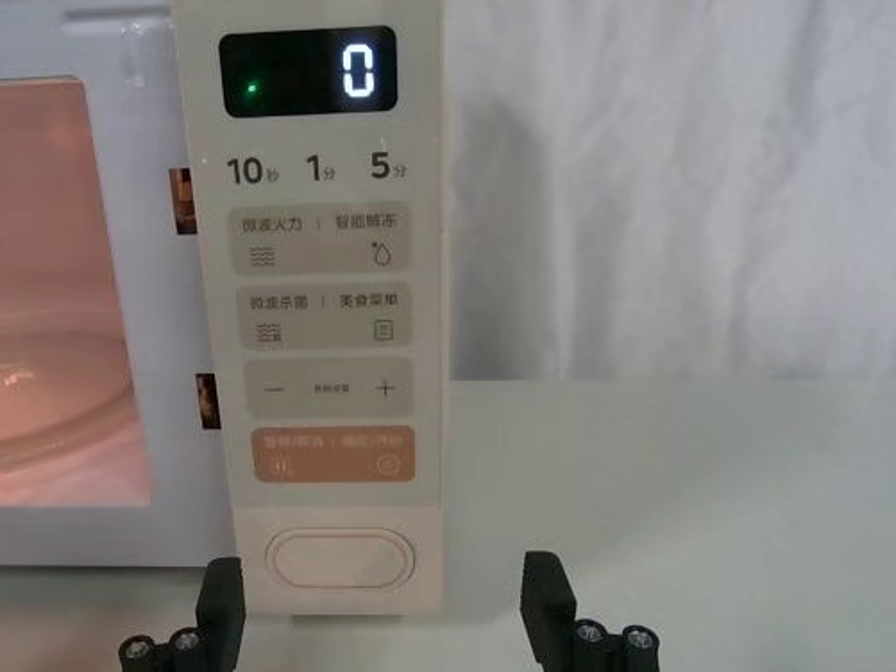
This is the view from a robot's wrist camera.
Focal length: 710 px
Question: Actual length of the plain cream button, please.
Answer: 5.6 centimeters

